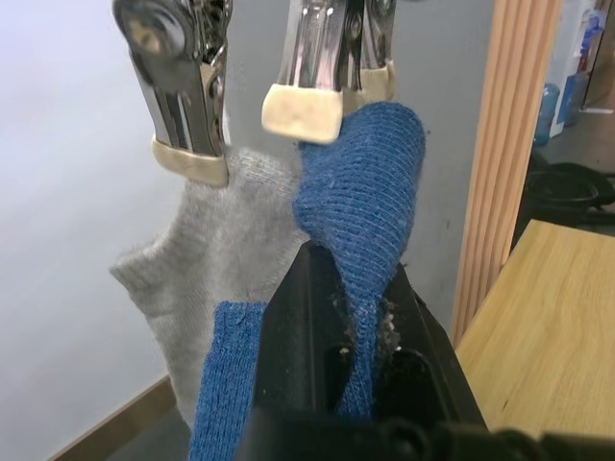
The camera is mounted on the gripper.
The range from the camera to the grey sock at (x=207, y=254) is 12.6 cm.
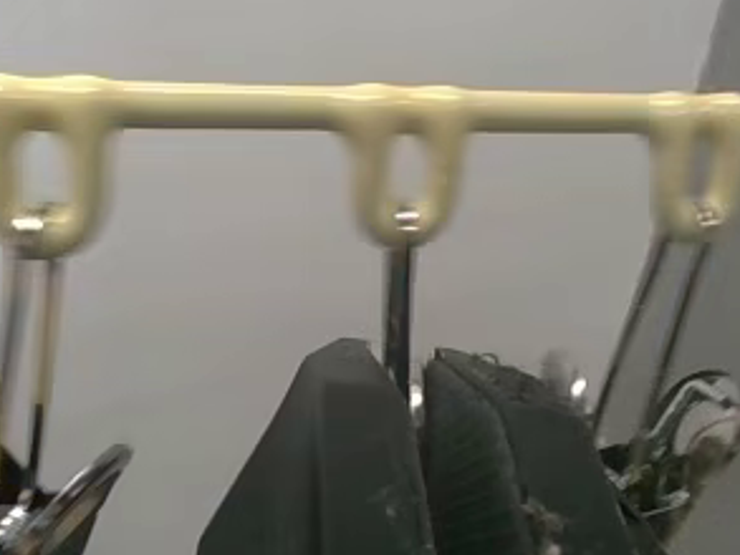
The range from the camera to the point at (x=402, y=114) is 13.9 cm.
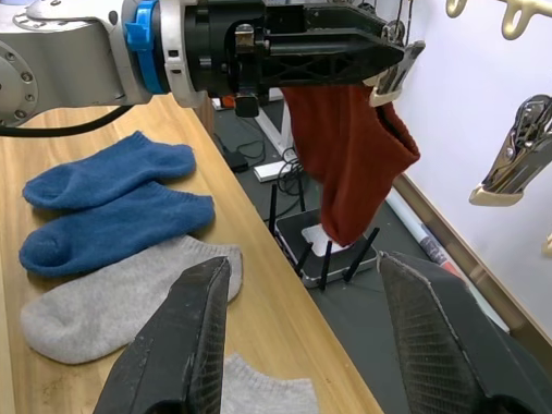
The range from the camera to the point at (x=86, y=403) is 30.3 cm.
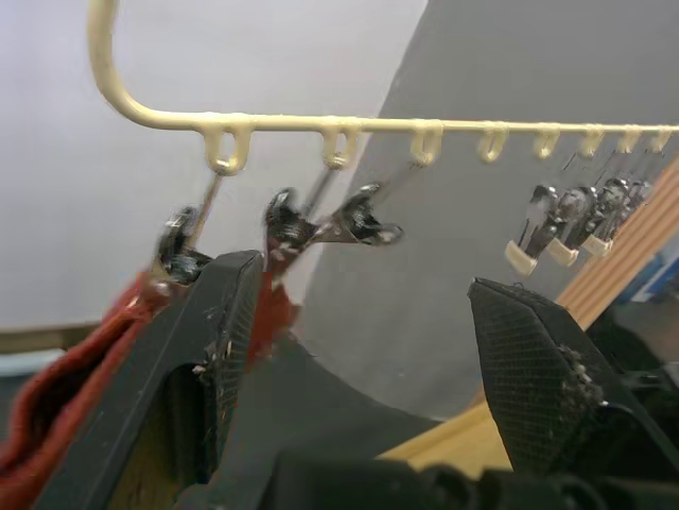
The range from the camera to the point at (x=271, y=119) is 12.4 cm.
